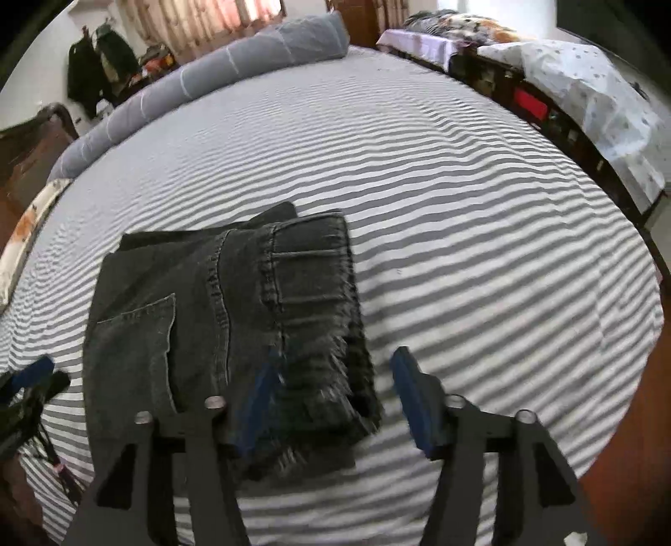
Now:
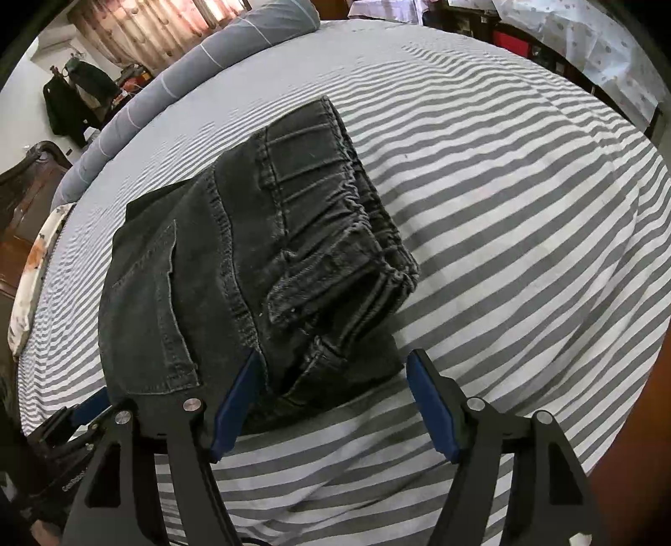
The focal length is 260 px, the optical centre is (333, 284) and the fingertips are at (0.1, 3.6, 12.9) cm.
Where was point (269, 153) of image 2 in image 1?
[274, 267]
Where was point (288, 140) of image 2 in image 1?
[294, 259]
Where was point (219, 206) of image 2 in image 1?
[220, 302]
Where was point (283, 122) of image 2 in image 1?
[292, 231]
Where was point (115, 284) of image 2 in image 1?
[100, 322]
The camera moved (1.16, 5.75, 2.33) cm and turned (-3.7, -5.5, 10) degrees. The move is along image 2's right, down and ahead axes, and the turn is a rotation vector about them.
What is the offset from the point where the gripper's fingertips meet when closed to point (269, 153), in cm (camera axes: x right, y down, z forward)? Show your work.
Match in image 1: (274, 267)
Lens distortion: too large to triangulate
Estimated depth ~ 13.0 cm
Right of the camera ~ -3.6 cm
Down from the camera ~ -7.4 cm
From the fingertips = (right, down, depth) - fingertips = (-3.6, -7.4, 13.0) - (0.1, 3.6, 12.9) = (-3.7, -11.0, 0.1) cm
Would the fingertips close on that exact spot? no
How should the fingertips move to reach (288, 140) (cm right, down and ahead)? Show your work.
Match in image 1: (294, 259)
Lens distortion: too large to triangulate
Estimated depth ~ 12.6 cm
Right of the camera ~ -2.5 cm
Down from the camera ~ -7.9 cm
From the fingertips = (right, down, depth) - fingertips = (-2.5, -7.9, 12.6) - (0.1, 3.6, 12.9) = (-2.6, -11.5, -0.3) cm
Would the fingertips close on that exact spot? no
